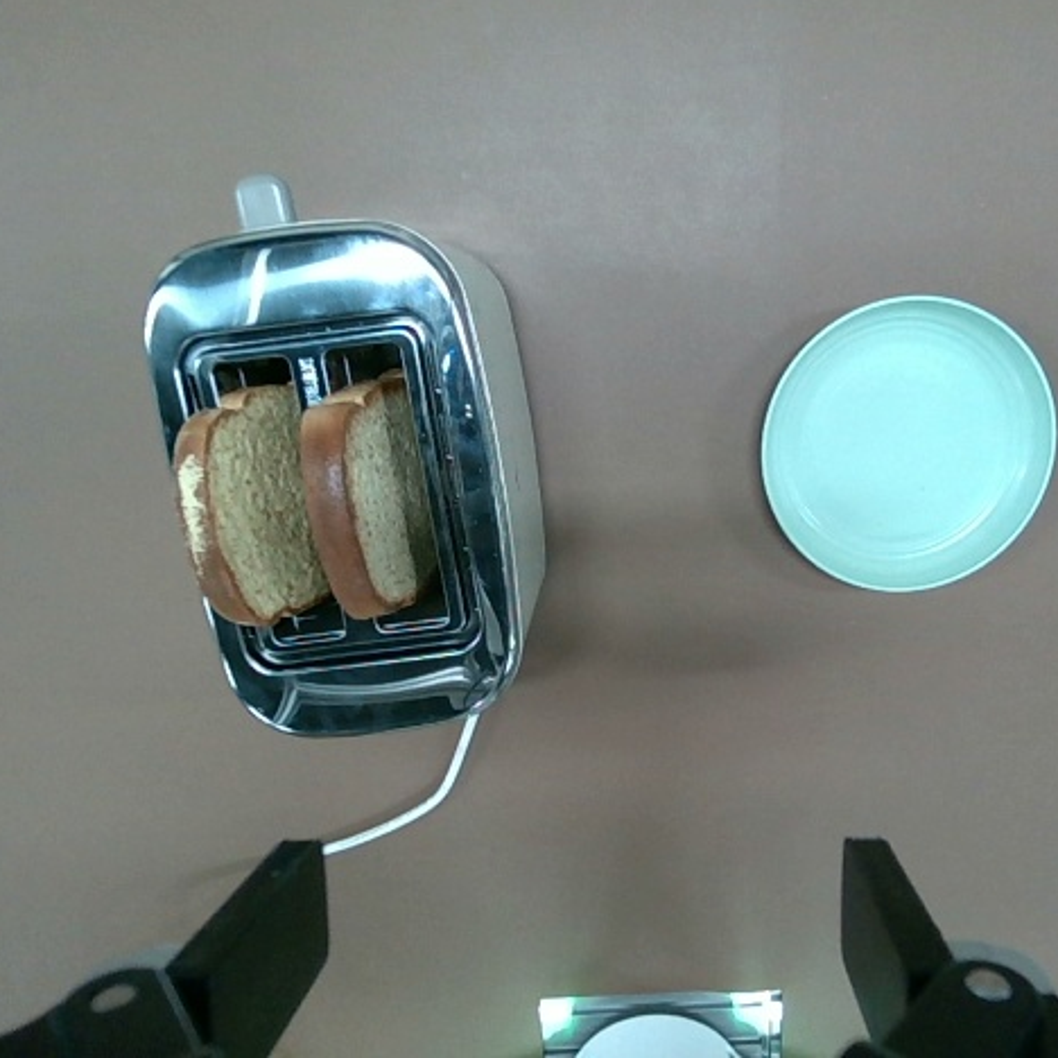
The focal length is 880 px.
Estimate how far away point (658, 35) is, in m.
0.537
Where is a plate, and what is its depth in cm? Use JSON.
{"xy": [909, 437], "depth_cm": 59.8}
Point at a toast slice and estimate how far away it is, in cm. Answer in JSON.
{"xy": [236, 453], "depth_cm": 38.6}
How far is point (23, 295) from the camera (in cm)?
56.4
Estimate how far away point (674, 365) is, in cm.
58.6
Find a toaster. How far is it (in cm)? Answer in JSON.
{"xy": [315, 306], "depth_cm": 39.4}
